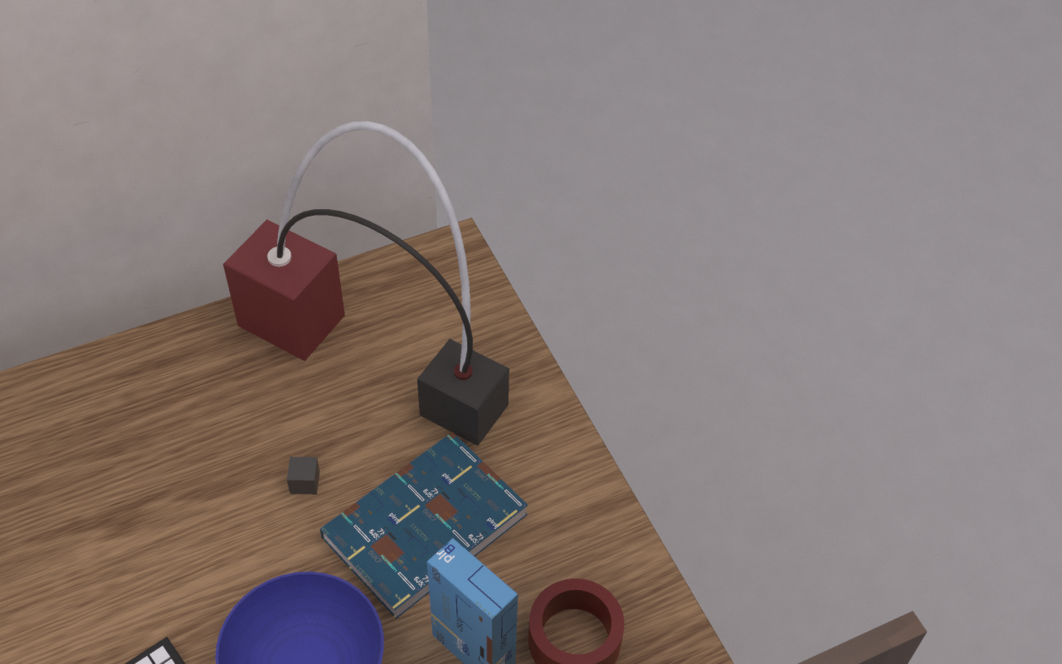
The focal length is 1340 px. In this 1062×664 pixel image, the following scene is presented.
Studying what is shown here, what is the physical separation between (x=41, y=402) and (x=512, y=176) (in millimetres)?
1333

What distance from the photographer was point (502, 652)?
141.5cm

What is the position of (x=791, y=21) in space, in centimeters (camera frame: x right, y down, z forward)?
(60.7, -72.3, 313.2)

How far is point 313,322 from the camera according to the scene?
1.696m

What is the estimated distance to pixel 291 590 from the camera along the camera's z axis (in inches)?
58.61

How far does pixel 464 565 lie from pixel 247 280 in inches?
19.86

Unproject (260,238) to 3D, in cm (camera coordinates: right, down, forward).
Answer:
(-33.8, -11.7, 168.0)

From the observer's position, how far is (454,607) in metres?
1.388

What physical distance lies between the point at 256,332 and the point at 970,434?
136.5 centimetres

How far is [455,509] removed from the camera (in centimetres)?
157.3

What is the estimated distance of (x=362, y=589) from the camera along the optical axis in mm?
1533

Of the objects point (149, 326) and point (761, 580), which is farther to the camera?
point (761, 580)

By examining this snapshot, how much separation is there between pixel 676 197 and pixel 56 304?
1336 mm

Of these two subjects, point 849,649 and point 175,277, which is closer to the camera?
point 849,649

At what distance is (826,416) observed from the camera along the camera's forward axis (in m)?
2.460

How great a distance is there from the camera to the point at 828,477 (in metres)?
2.380

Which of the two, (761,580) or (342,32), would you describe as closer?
(342,32)
